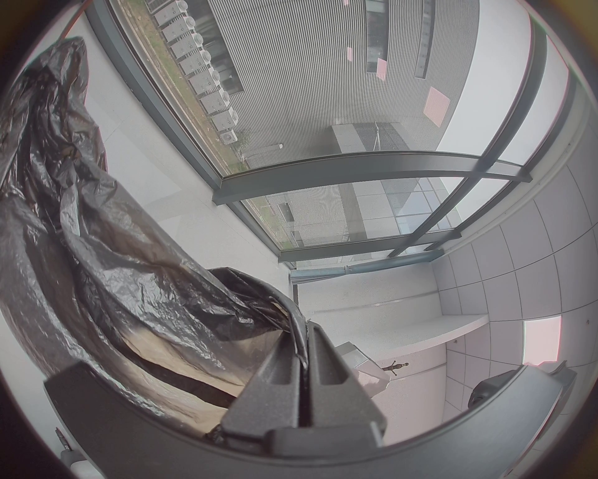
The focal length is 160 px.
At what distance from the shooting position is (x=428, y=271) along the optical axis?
2673mm

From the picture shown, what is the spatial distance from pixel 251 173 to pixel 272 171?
14.5cm

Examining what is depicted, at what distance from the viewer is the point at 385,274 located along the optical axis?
2.80 metres

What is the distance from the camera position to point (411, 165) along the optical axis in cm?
80.1

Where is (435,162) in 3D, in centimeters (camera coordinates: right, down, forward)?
(88.4, -50.2, 80.1)

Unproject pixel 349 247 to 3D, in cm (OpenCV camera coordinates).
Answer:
(69.1, 11.3, 221.5)

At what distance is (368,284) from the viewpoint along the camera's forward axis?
109.47 inches

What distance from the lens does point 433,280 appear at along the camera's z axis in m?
2.59

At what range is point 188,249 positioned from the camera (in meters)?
0.72

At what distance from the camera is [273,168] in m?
0.95

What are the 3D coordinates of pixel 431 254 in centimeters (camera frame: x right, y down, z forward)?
(252.9, 29.1, 257.0)

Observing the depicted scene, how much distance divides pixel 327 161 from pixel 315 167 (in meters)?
0.09

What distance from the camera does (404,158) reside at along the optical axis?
0.83 meters

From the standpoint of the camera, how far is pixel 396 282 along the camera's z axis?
8.901 ft
